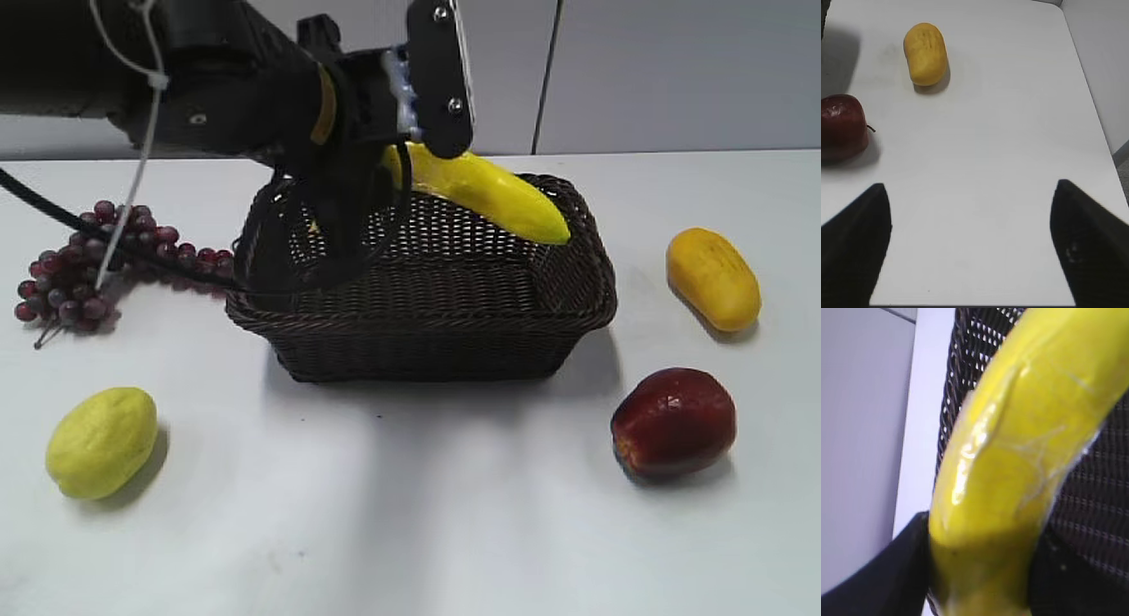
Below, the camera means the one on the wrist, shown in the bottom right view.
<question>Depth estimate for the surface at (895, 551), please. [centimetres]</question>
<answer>Roughly 8.9 cm.</answer>
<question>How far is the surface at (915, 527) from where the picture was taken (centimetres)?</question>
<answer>The camera is 10.4 cm from the surface at (915, 527).</answer>
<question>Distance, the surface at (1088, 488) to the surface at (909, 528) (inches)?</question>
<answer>Around 8.1 in.</answer>
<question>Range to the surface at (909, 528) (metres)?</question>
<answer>Around 0.104 m.</answer>
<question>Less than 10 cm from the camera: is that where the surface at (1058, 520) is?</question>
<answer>no</answer>
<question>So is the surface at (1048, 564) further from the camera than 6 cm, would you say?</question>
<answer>yes</answer>
